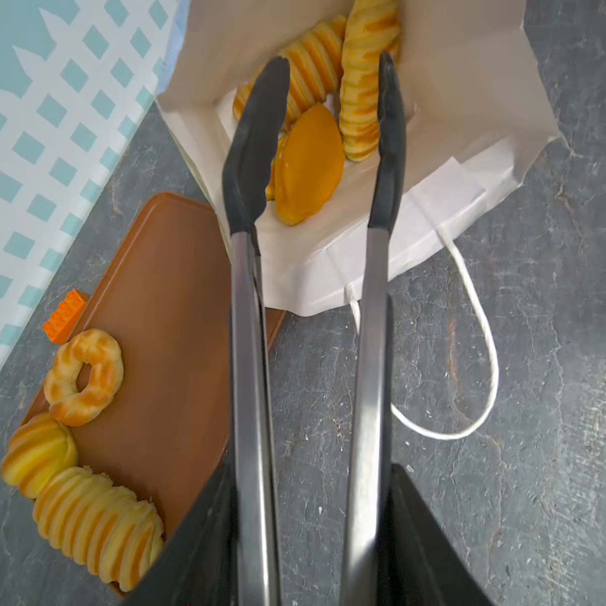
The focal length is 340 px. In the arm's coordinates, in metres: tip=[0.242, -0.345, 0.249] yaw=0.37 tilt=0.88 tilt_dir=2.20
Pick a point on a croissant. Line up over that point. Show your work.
Croissant: at (374, 19)
Spot straight below the gripper: (306, 488)
Error right in the picture ≈ 0.033 m
Error up in the picture ≈ 0.327 m
Picture right, in the arm's axes = (cos(yaw), sin(yaw)) = (cos(0.37), sin(0.37)) = (0.932, 0.362)
Picture up, in the arm's axes = (-sin(yaw), cos(yaw)) = (-0.362, 0.932)
Move = error right × picture right + error up × picture up = 0.033 × (0.932, 0.362) + 0.327 × (-0.362, 0.932) = (-0.088, 0.317) m
New position = tip + move = (0.242, -0.345) + (-0.088, 0.317) = (0.154, -0.028) m
Length of the move = √((-0.088)² + 0.317²) = 0.329 m
Lined up before the move (within 0.02 m)? 0.329 ≥ 0.02, so no
